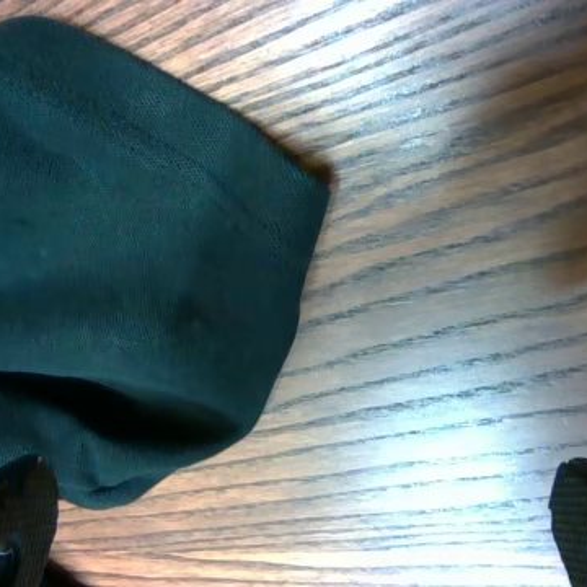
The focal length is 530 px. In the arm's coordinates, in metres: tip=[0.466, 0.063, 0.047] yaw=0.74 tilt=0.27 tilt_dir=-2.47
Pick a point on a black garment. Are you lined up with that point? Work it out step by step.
Black garment: pixel (52, 220)
Spot straight below the gripper: (355, 347)
Gap right in the picture: about -0.081 m
Gap up in the picture: about 0.031 m
Picture right, in the arm's axes = (cos(yaw), sin(yaw)) = (cos(0.74), sin(0.74)) = (0.738, 0.674)
Picture up, in the arm's axes = (-sin(yaw), cos(yaw)) = (-0.674, 0.738)
Move = gap right * picture right + gap up * picture up = -0.081 * (0.738, 0.674) + 0.031 * (-0.674, 0.738) = (-0.081, -0.032) m
Target = tip + move = (0.466, 0.063) + (-0.081, -0.032) = (0.385, 0.031) m
Length of the move = sqrt((-0.081)^2 + (-0.032)^2) = 0.087 m
Lined up (within 0.02 m)? 0.087 >= 0.02, so no
